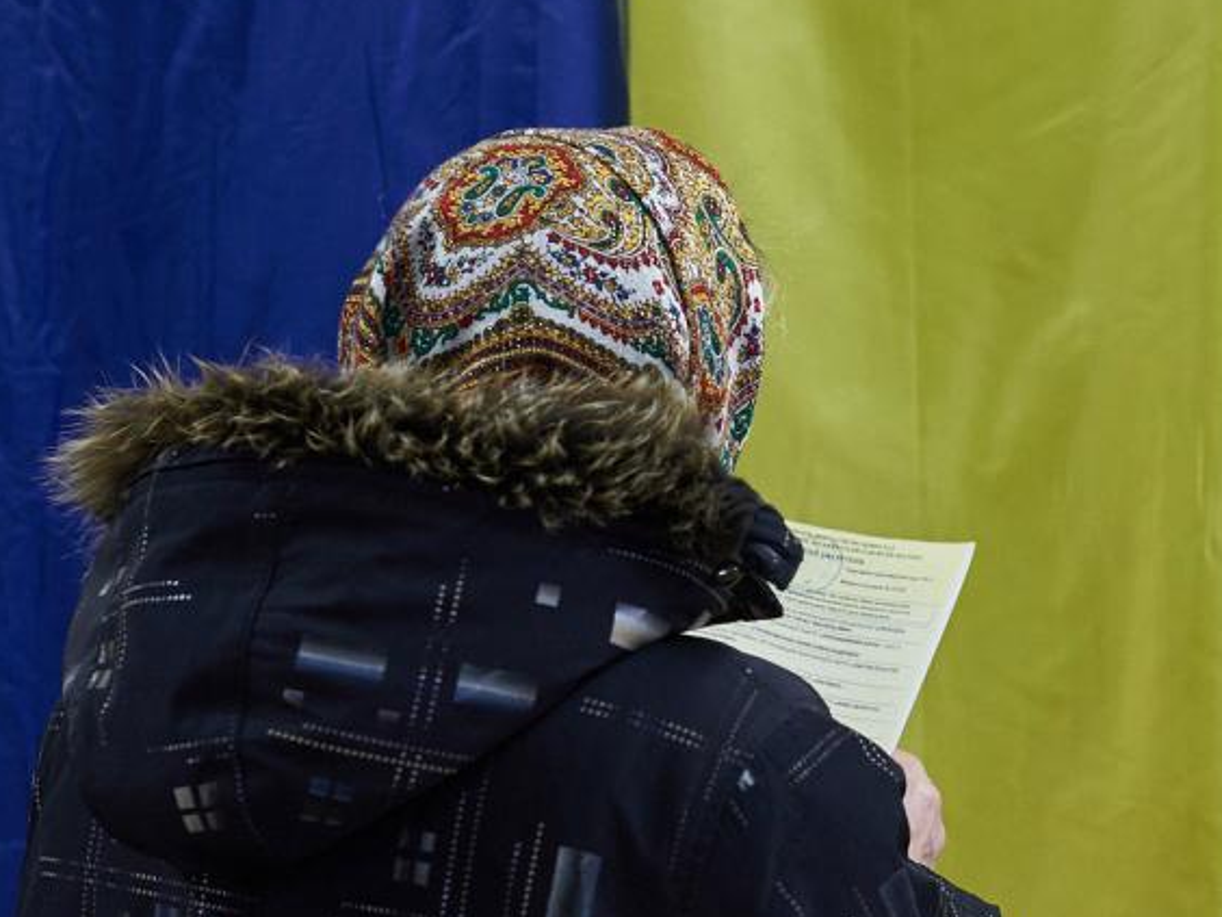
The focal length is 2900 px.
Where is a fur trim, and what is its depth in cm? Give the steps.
Pixel: (427, 441)
Opposite edges: (79, 412), (748, 497)
Apparent size = √((748 − 79)² + (497 − 412)²) = 674 px
True size ≈ 32.2 cm
Depth = focal length × true size ÷ apparent size = 2900 × 32.2 ÷ 674 = 138.5 cm
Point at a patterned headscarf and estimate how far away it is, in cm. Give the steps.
Pixel: (568, 269)
Opposite edges: (371, 259), (761, 287)
Apparent size = √((761 − 371)² + (287 − 259)²) = 391 px
True size ≈ 20.1 cm
Depth = focal length × true size ÷ apparent size = 2900 × 20.1 ÷ 391 = 149.1 cm
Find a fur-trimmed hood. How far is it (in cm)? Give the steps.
Pixel: (369, 584)
Opposite edges: (63, 675), (739, 484)
Apparent size = √((739 − 63)² + (675 − 484)²) = 702 px
True size ≈ 33.2 cm
Depth = focal length × true size ÷ apparent size = 2900 × 33.2 ÷ 702 = 137.2 cm
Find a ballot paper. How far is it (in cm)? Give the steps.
Pixel: (861, 625)
Opposite edges: (789, 668), (973, 545)
Apparent size = √((973 − 789)² + (668 − 545)²) = 221 px
True size ≈ 14.0 cm
Depth = focal length × true size ÷ apparent size = 2900 × 14.0 ÷ 221 = 183.7 cm
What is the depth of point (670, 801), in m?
1.358
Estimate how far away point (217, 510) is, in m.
1.382
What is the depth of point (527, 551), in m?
1.368
